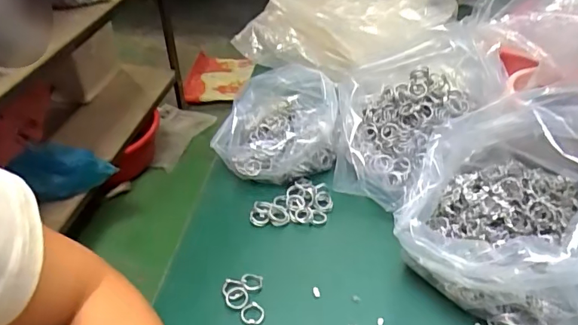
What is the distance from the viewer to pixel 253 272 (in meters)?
0.47

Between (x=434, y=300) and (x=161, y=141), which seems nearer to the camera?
(x=434, y=300)

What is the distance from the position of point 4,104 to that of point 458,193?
1.40 meters

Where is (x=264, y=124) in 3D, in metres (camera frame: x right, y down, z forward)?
(-0.030, -0.047, 0.604)

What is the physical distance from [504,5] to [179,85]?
4.583 feet

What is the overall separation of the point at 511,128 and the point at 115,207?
125.1cm

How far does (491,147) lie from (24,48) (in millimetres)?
960

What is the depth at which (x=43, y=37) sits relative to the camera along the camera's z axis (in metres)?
1.05

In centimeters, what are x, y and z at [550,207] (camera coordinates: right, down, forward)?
(23.7, 4.0, 42.8)

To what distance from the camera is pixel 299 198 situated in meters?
0.54

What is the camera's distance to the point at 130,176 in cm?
152.5

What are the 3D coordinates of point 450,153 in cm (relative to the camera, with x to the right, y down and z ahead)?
(15.8, -0.8, 46.7)

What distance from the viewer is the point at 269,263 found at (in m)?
0.48

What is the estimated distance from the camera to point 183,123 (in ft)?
5.98

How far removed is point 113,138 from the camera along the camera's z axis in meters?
1.78

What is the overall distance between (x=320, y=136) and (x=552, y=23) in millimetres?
365

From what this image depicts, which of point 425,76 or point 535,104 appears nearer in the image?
point 535,104

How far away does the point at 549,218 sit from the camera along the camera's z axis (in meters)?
0.42

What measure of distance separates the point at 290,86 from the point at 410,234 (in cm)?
26.2

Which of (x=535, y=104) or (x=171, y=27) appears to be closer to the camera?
(x=535, y=104)

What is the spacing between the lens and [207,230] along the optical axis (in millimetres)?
510

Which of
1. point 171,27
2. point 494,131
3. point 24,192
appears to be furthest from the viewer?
point 171,27

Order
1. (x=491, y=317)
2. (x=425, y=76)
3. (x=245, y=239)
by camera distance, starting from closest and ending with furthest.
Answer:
1. (x=491, y=317)
2. (x=245, y=239)
3. (x=425, y=76)
